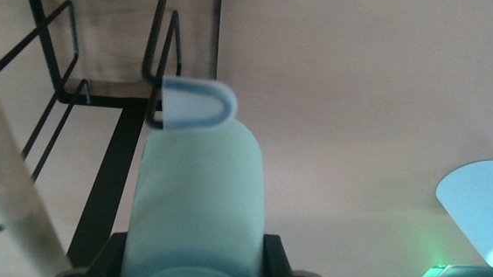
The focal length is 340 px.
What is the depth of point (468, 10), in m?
0.238
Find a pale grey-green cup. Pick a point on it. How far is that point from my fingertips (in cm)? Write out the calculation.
Where the fingertips would meet: pixel (198, 250), depth ≈ 16.4 cm
Pale grey-green cup: pixel (197, 213), depth ≈ 13.2 cm
Ahead = object depth − fingertip depth = 13.2 − 16.4 = -3.2 cm
Right of the fingertips ≈ 0.2 cm
Down from the fingertips ≈ -2.6 cm
Total distance = √(ahead² + right² + down²) = √((-3.2)² + 0.2² + (-2.6)²) = 4.1 cm
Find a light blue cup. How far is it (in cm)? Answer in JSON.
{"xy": [473, 204], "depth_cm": 32.2}
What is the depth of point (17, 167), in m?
0.098
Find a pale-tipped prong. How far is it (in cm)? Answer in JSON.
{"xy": [193, 105], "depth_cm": 10.9}
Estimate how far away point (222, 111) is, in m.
0.111
